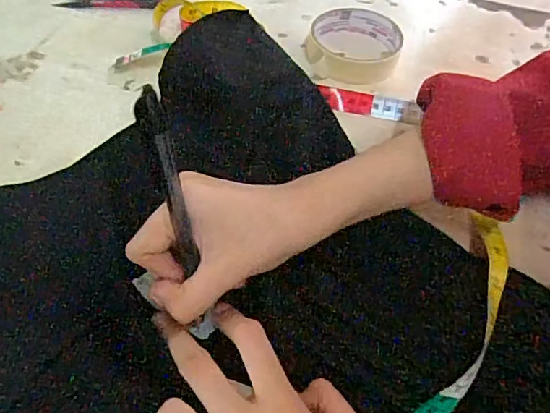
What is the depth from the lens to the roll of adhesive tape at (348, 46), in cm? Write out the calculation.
Edges: (305, 45), (403, 45)
Actual span across the view ≈ 9.0 cm
Span in the image = 403 - 305 = 98 px
Focal length ≈ 500 px
Depth = focal length * actual span / span in the image = 500 * 9.0 / 98 = 45.9 cm
